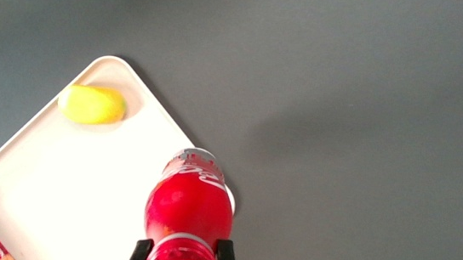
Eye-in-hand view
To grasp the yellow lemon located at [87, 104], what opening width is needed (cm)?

Around 4 centimeters.

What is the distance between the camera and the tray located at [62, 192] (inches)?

Around 18 inches.

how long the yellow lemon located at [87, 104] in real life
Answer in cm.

Around 8 centimeters.

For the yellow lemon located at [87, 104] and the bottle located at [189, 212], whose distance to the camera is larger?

The yellow lemon.

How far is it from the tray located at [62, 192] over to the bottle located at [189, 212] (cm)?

Around 36 centimeters.

